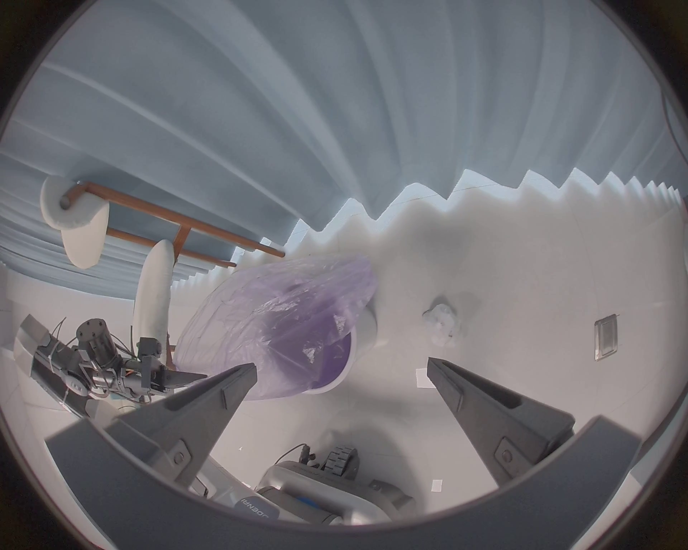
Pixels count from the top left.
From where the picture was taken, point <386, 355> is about 0.499 m away.
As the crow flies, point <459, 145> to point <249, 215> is 0.593 m.
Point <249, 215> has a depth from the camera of 0.525 m.
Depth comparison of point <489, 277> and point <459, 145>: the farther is point <489, 277>.
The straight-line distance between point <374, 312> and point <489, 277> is 0.337 m.
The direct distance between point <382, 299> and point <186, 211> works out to 0.609 m.
